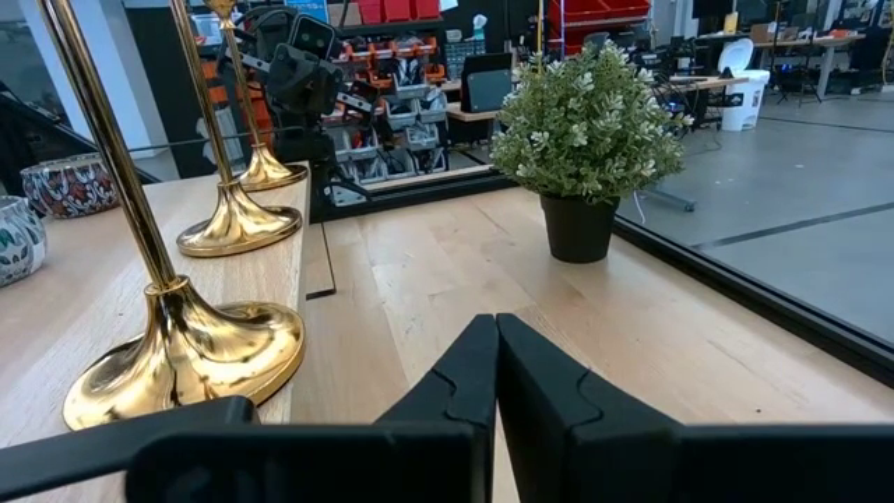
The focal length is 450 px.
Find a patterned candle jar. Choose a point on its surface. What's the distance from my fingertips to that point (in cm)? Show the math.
Where the fingertips would meet: pixel (492, 330), depth ≈ 10.9 cm
Patterned candle jar: pixel (70, 187), depth ≈ 31.8 cm
Forward = object depth - fingertip depth = 31.8 - 10.9 = 20.9 cm
Right of the fingertips ≈ -28.1 cm
Down from the fingertips ≈ -6.6 cm
Straight-line distance = √(forward² + right² + down²) = √(20.9² + (-28.1)² + (-6.6)²) = 35.6 cm
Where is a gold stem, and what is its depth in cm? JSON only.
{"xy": [98, 106], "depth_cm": 11.5}
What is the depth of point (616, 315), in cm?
40.7
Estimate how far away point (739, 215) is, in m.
2.837
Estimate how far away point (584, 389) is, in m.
0.067
